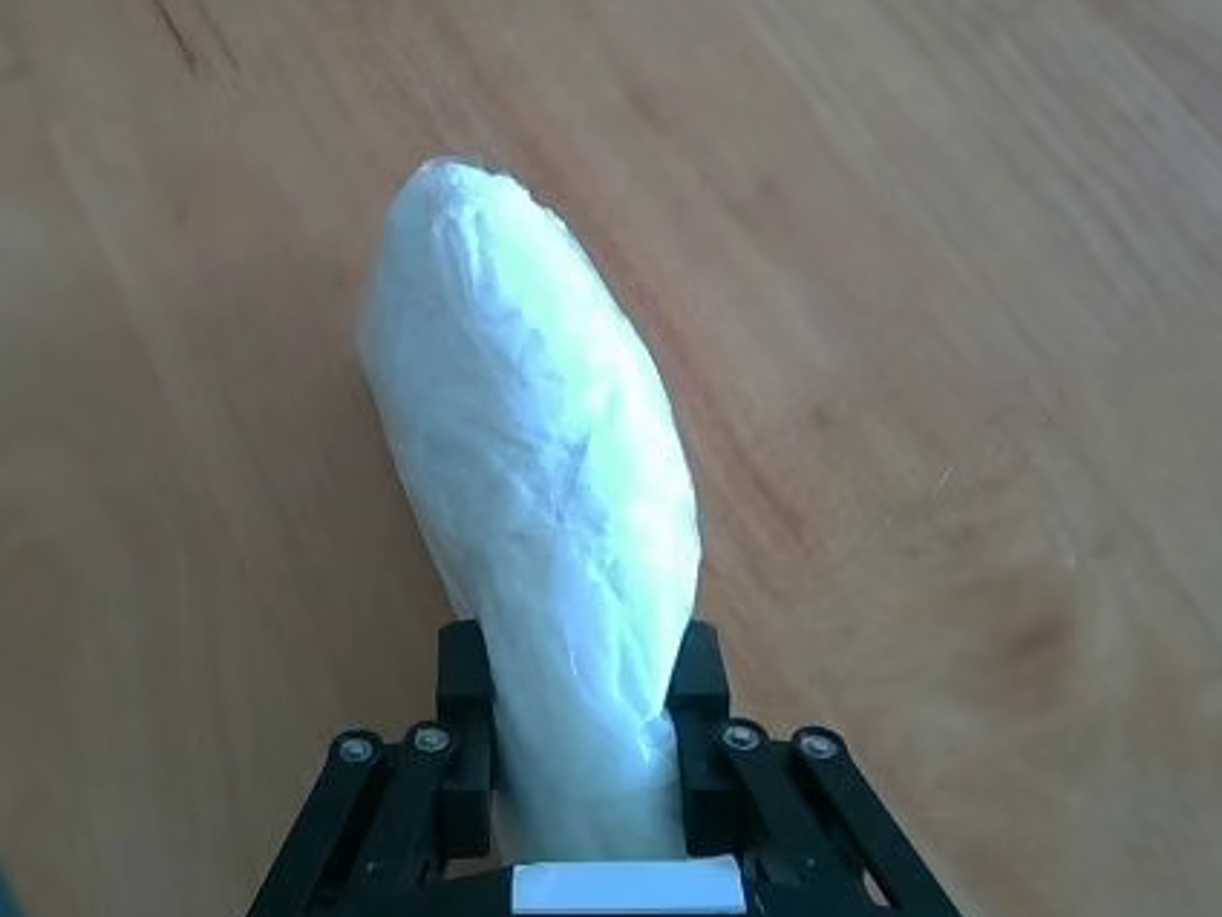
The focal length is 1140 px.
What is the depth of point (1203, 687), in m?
0.201
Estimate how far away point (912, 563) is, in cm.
20.9
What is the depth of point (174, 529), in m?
0.209
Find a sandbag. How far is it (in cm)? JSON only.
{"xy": [537, 485], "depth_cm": 16.0}
